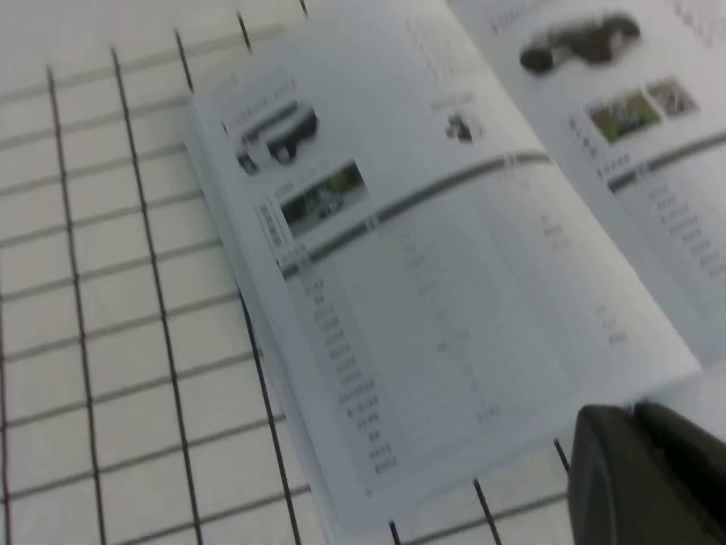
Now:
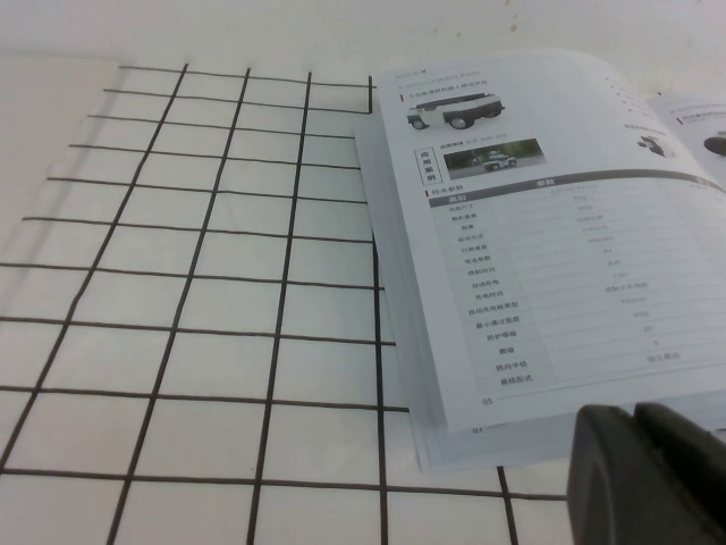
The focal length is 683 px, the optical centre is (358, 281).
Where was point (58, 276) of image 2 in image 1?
out of view
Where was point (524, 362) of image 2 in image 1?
[389, 445]
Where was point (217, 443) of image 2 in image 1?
out of view
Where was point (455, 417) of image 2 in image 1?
[346, 509]
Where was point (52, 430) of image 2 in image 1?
out of view
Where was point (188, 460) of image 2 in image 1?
out of view
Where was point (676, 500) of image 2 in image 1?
on the gripper
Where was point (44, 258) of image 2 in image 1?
out of view
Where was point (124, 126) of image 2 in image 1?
out of view
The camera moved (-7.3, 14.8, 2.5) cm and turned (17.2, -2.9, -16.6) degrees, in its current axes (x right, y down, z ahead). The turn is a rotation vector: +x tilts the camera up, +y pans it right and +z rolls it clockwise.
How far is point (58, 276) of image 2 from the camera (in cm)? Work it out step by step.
In image 1: out of view, so can't triangulate
Depth ≈ 32.9 cm
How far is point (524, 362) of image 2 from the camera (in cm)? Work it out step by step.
In image 1: (389, 445)
Lens distortion: small
Corrected for the turn = (389, 445) rotated by (-17.2, 2.9, 16.6) degrees = (343, 692)
Shift in y = 692 − 362 = 330 px
Pixels from centre = 692 − 281 = 411 px
Depth = (focal length × move down − pixels from centre × move ahead) ÷ shift = (683 × 14.8 − 411 × 2.5) ÷ 330 = (10108.4 − 1027.5) ÷ 330 = 9080.9 ÷ 330 = 27.5 cm
